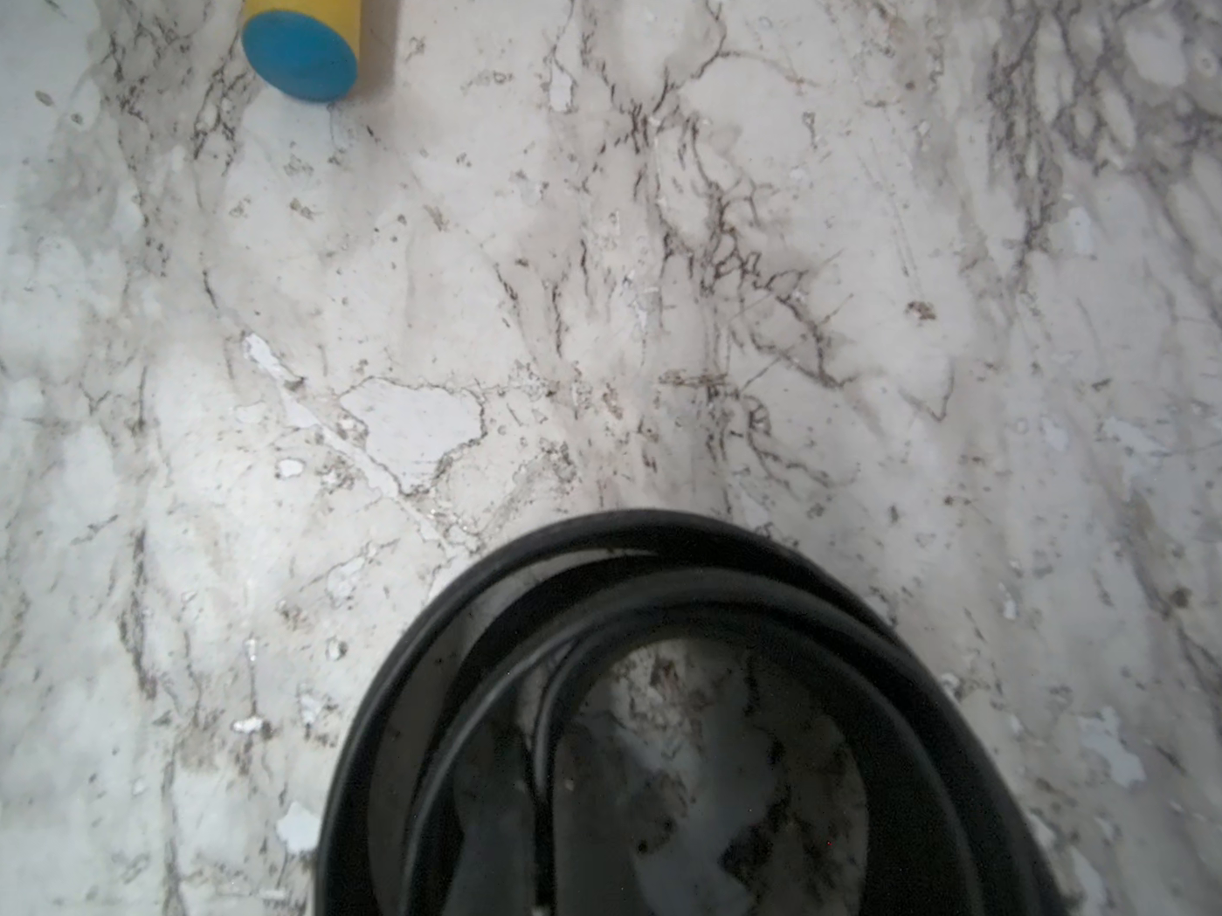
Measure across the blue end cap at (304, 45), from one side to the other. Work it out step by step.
Actual span ≈ 1.9 cm
Opposite edges: (277, 88), (320, 22)
Span in pixels = √((320 - 277)² + (88 - 22)²) = 79 px
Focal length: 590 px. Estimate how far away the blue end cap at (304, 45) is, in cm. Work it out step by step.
Distance = focal length × actual span / span in pixels = 590 × 1.9 / 79 = 14.2 cm
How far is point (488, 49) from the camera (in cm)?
15.8
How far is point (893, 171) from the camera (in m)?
0.163
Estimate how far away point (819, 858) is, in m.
0.117
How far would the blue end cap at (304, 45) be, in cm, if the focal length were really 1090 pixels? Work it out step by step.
Distance = focal length × actual span / span in pixels = 1090 × 1.9 / 79 = 26.2 cm
